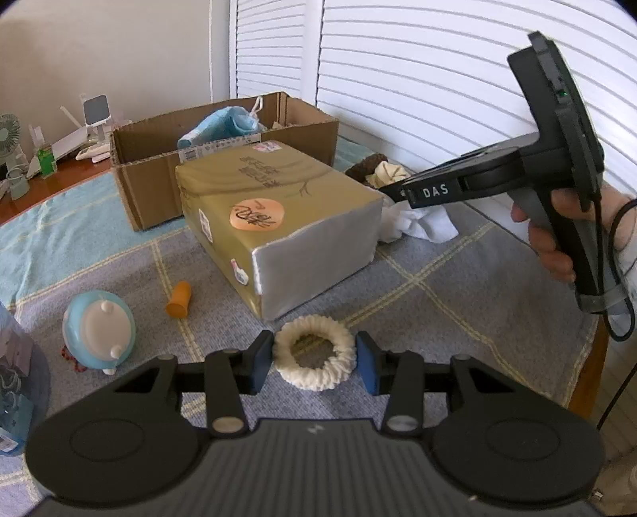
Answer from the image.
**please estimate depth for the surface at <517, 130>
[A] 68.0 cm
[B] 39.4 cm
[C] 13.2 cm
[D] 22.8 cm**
[D] 22.8 cm

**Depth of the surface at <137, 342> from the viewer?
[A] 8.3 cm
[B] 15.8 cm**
[B] 15.8 cm

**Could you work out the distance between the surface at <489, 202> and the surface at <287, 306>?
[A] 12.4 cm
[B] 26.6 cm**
[B] 26.6 cm

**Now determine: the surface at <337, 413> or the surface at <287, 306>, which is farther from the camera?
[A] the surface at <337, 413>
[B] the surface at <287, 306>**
[B] the surface at <287, 306>

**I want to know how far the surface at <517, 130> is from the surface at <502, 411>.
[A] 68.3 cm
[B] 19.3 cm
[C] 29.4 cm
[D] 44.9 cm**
[C] 29.4 cm

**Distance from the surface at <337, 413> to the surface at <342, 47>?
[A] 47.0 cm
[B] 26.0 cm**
[A] 47.0 cm

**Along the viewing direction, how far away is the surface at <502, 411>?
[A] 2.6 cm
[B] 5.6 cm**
[B] 5.6 cm

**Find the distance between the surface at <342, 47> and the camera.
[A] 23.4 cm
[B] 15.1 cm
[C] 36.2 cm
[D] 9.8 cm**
[C] 36.2 cm

